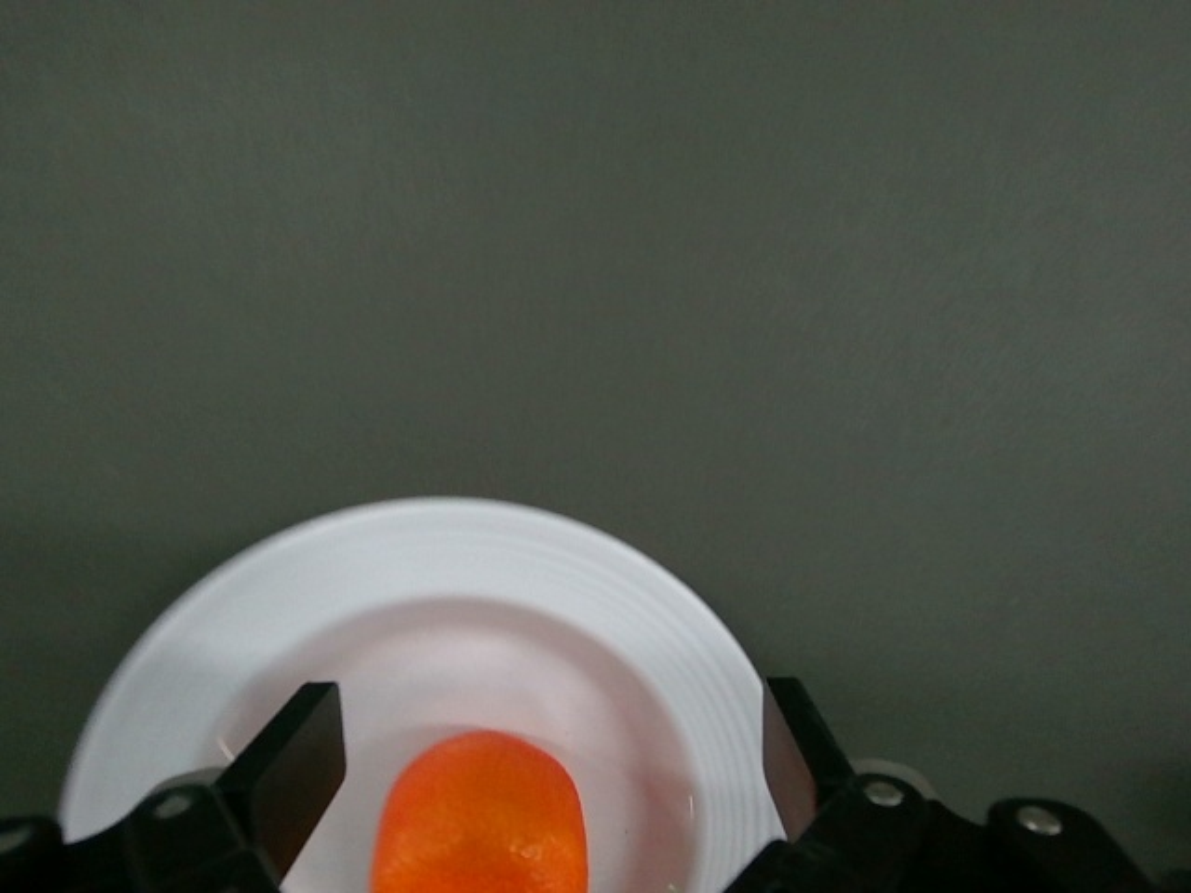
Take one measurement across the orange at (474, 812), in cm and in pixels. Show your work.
True size: about 5.9 cm
Edges: (384, 812), (581, 812)
Size in pixels = 581 - 384 = 197 px
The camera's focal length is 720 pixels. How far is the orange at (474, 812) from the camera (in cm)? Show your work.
Distance = focal length * true size / size in pixels = 720 * 5.9 / 197 = 21.6 cm
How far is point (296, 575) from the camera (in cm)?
21.6
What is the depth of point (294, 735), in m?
0.13
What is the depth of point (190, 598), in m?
0.21
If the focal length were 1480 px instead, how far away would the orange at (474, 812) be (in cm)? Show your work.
Distance = focal length * true size / size in pixels = 1480 * 5.9 / 197 = 44.3 cm
